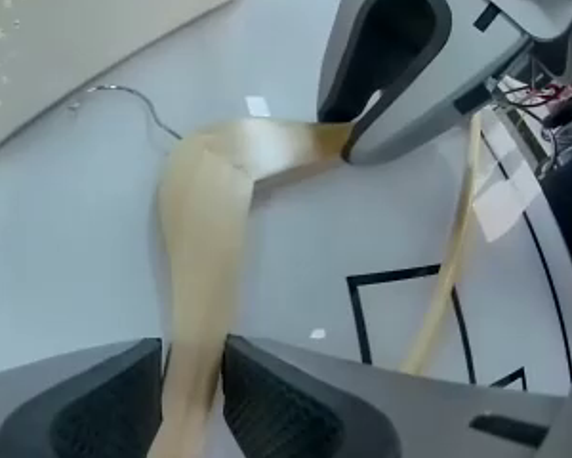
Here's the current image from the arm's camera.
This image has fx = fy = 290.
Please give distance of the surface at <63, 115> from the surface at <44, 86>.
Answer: 2.5 centimeters
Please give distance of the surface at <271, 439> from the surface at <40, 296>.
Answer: 11.2 centimeters
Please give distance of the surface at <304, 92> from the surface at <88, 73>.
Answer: 15.5 centimeters
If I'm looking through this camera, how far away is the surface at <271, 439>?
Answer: 8.8 centimeters
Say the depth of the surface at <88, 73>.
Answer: 14.0 centimeters
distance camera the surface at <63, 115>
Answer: 13.8 centimeters
